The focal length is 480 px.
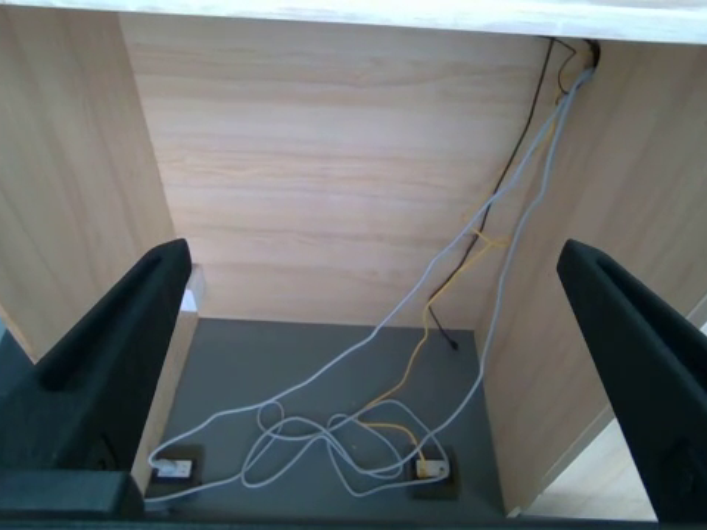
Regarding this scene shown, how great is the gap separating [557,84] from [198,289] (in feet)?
2.749

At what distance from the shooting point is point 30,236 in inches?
23.31

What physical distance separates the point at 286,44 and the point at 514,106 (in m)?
0.397

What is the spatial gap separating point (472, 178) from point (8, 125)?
0.746 metres

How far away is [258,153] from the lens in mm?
941

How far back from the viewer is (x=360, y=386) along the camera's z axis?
1.171 meters

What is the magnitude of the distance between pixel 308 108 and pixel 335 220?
0.254m

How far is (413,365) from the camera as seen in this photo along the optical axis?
3.967 feet

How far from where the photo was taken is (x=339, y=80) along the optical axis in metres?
0.841

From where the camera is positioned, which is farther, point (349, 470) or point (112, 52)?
point (349, 470)

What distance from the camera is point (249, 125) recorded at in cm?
90.1

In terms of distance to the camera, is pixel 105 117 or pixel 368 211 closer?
pixel 105 117

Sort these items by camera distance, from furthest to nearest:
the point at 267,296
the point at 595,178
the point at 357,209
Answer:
the point at 267,296
the point at 357,209
the point at 595,178

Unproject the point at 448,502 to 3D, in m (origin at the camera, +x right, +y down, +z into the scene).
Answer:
(0.197, 0.491, 1.018)

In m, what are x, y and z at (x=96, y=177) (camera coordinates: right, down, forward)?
(-0.377, -0.127, 0.729)

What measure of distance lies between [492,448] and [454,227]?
0.492 metres

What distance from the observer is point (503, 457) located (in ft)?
3.417

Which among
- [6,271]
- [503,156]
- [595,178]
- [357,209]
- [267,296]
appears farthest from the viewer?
[267,296]

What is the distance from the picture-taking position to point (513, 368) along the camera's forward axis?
101.2cm

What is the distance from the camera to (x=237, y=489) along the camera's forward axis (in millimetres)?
1020

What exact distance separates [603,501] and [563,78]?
723 mm

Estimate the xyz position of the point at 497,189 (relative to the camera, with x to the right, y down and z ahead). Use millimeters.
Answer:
(283, -146, 986)
